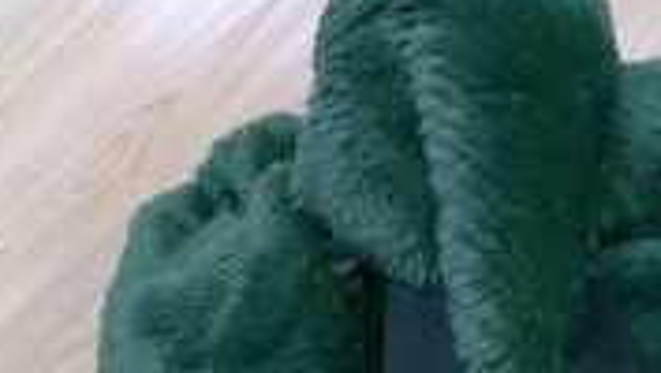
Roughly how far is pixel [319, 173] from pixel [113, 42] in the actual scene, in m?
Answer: The distance is about 0.322 meters.
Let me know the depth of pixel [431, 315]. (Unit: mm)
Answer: Its depth is about 91 millimeters.
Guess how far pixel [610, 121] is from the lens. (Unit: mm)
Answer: Approximately 106 millimeters.
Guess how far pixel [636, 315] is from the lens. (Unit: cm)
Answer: Approximately 9.7 centimeters.
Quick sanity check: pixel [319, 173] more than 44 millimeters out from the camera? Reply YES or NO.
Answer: YES
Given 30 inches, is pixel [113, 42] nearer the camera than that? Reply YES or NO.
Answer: YES
